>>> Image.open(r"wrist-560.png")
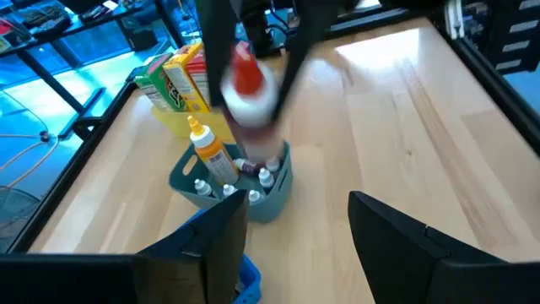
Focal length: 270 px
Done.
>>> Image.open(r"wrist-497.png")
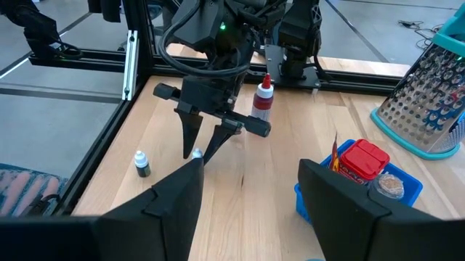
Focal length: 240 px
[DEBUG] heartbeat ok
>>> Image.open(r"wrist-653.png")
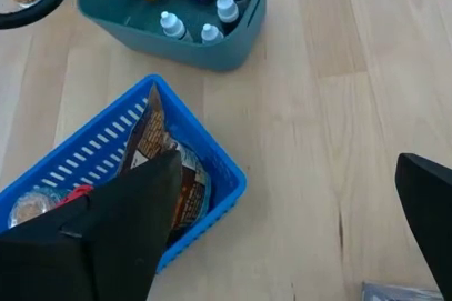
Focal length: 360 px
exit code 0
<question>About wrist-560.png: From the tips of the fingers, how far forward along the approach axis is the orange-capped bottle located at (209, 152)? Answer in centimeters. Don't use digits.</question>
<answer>Twenty-three centimetres.</answer>
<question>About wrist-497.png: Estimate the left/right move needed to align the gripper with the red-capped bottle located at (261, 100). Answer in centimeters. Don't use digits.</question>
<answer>Right four centimetres.</answer>
